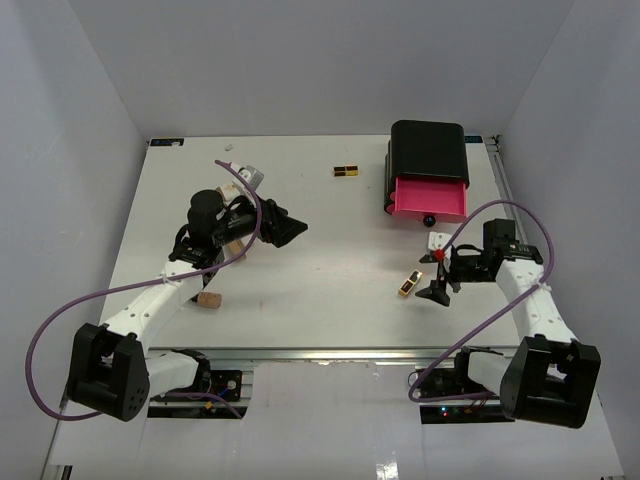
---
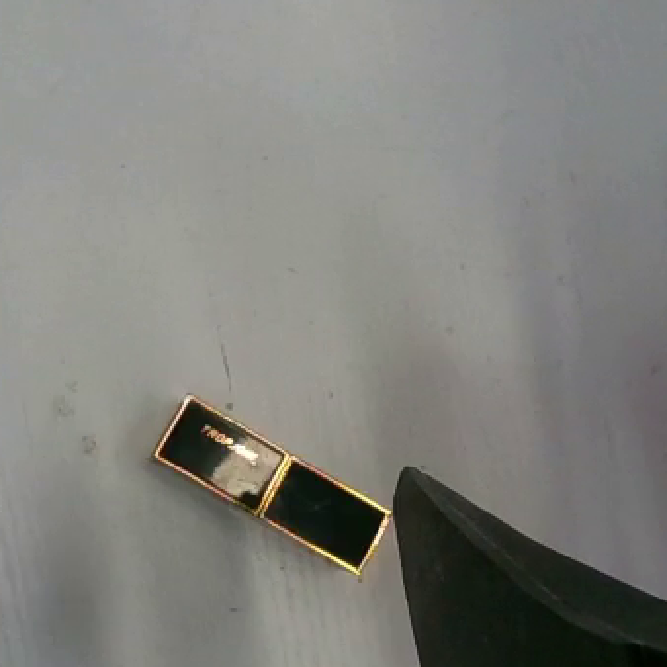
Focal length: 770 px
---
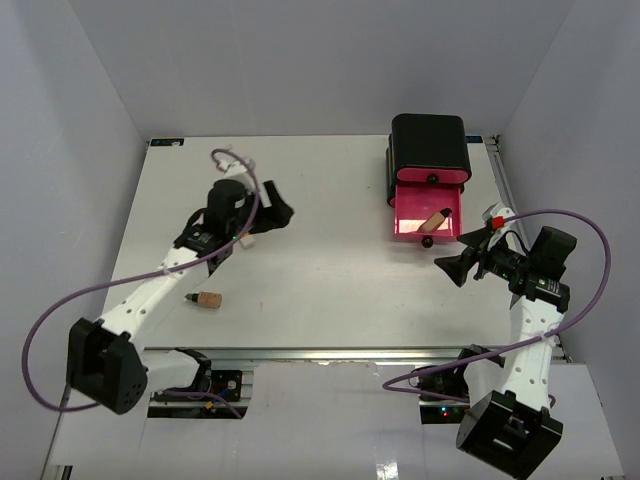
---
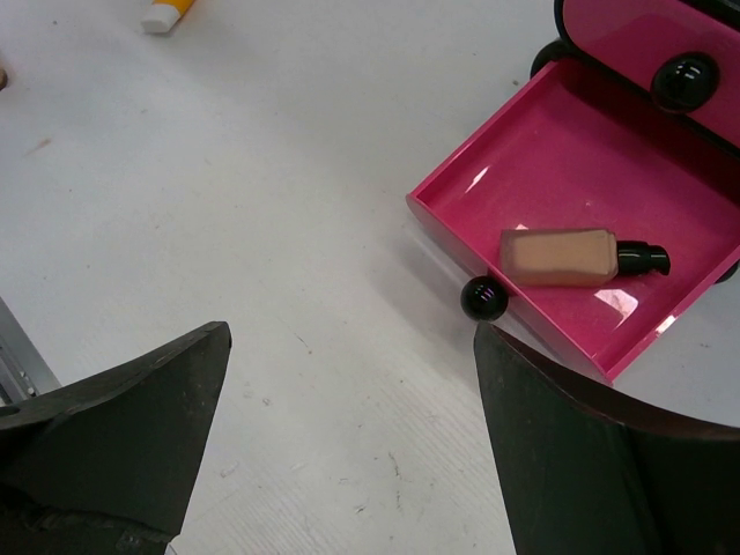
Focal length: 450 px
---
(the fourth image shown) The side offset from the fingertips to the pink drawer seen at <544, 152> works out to 0.132 m to the right.
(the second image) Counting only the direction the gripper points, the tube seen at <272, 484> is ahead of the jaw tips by 0.048 m.
